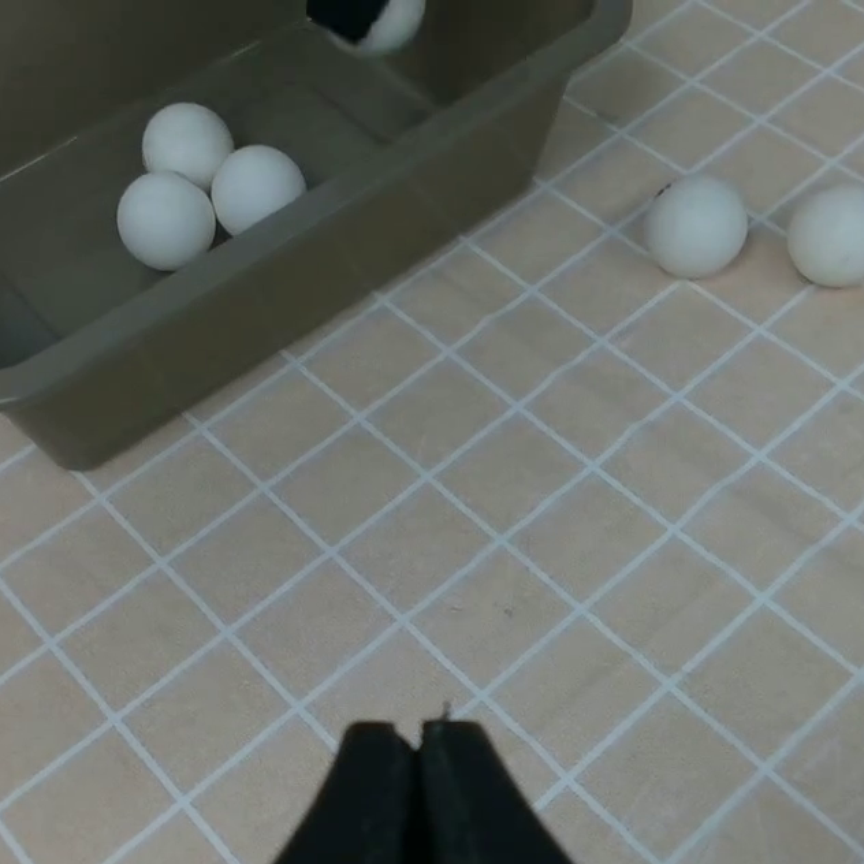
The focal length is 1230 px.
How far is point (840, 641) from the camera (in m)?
0.413
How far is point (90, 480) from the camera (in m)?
0.469
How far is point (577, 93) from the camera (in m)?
0.579
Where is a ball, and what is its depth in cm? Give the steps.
Location: (695, 220)
Edge pixels: (649, 250), (743, 203)
Size in the image = sqrt((743 - 649)**2 + (250 - 203)**2) = 105 px
Actual size ~ 4.0 cm
Distance = focal length * actual size / size in the image = 1230 * 4.0 / 105 = 46.9 cm
